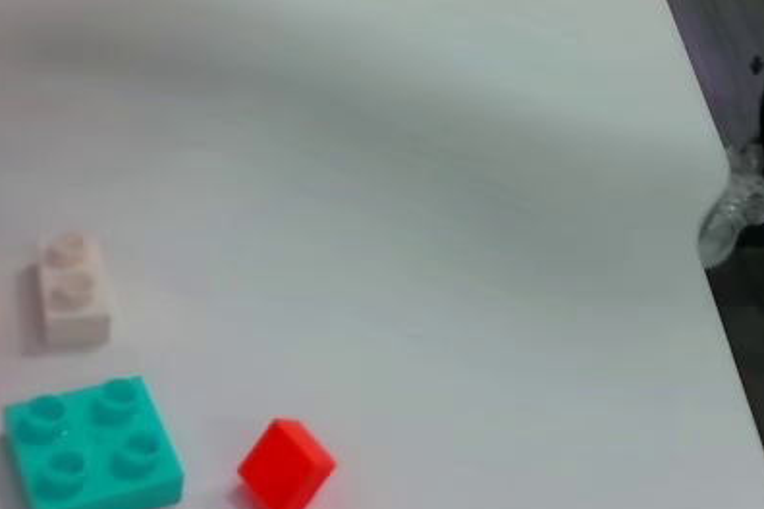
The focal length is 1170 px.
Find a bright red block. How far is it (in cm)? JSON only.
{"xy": [288, 467], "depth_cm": 26.3}
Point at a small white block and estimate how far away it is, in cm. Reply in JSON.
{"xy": [74, 284], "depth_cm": 29.6}
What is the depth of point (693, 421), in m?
0.318
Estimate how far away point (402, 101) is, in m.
0.416
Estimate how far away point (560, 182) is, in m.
0.396
